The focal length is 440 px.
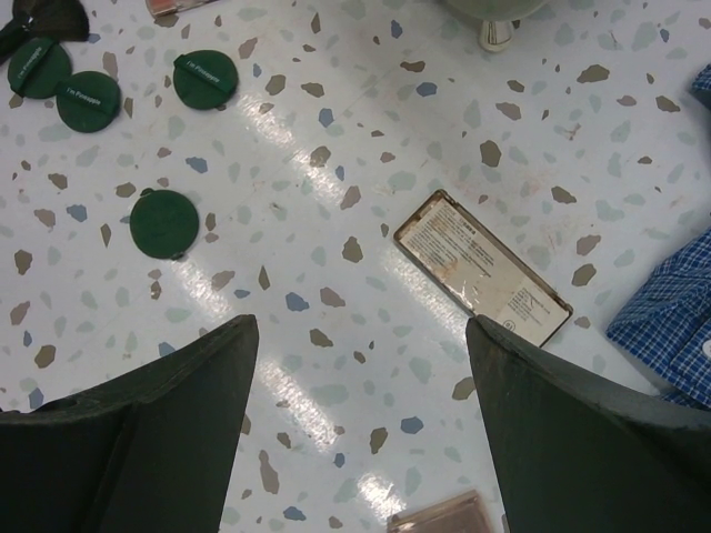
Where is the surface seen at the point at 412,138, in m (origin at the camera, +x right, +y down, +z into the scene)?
(0.037, -0.104, 0.336)

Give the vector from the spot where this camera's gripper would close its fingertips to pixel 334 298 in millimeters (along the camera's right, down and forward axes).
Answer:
(-20, 1, 175)

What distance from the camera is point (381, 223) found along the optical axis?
329 millimetres

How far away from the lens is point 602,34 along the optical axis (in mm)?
338

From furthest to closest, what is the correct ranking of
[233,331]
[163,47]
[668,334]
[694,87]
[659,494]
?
[163,47] > [694,87] > [668,334] > [233,331] > [659,494]

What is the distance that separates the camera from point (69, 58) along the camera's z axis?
359 millimetres

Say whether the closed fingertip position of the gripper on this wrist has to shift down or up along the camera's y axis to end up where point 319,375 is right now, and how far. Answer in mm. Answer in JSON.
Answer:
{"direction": "down", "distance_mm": 57}

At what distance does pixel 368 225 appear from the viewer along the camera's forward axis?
0.329 m

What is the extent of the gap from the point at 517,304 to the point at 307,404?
165mm

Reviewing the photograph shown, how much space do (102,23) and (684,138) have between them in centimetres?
47.4

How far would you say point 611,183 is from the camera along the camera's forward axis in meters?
0.323

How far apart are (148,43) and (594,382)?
16.17 inches

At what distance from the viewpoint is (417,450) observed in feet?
1.010

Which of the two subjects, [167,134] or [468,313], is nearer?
[468,313]

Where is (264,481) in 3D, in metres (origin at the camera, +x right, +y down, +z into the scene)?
(-0.071, 0.149, 0.311)

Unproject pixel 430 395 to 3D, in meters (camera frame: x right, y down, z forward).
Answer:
(0.047, 0.088, 0.312)

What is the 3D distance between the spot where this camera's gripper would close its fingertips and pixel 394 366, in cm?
17.5

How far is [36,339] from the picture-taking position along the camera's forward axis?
1.090 feet

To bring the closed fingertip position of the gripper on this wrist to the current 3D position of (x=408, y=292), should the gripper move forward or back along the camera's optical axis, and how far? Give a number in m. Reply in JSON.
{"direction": "forward", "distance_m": 0.172}

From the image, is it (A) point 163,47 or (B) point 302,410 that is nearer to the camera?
(B) point 302,410

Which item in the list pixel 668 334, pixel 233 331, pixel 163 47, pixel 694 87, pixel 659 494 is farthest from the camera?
pixel 163 47

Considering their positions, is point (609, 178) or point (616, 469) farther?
point (609, 178)

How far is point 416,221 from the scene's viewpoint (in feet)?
1.043

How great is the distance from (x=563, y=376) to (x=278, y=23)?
36.4 centimetres

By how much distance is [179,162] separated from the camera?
0.343 metres

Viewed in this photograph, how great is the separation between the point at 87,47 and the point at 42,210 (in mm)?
142

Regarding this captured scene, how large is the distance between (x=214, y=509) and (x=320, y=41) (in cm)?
34.4
